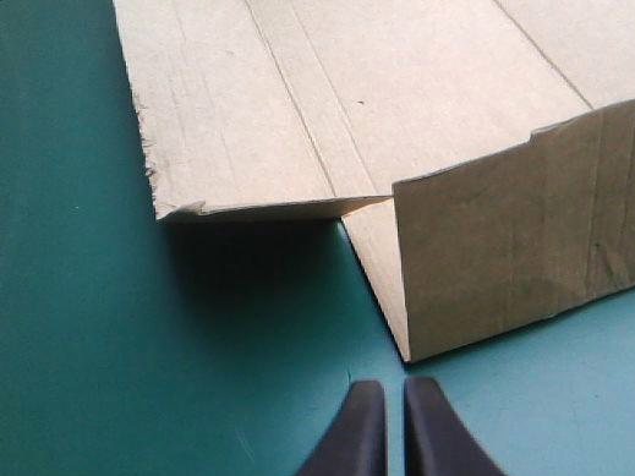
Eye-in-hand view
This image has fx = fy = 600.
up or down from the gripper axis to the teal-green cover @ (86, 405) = down
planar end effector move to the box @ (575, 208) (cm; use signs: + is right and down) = (8, 0)
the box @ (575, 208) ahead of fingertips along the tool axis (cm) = 15
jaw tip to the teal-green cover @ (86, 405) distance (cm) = 22
